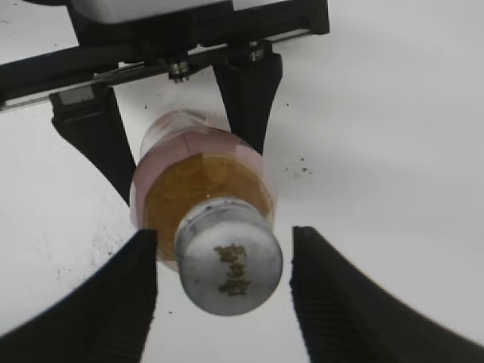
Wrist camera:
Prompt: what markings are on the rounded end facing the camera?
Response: a few small dark smudges

Prompt: What is the fingertip distance to the point at column 229, row 257?
Response: 0.013m

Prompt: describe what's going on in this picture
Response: a black mechanical gripper is at the top, with a rounded pinkish and amber object between its arms. the object has a pale grey rounded end facing the camera. behind it is a plain pale surface, and blurry dark shapes show in the lower corners.

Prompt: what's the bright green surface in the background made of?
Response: it's not green, it's whitish

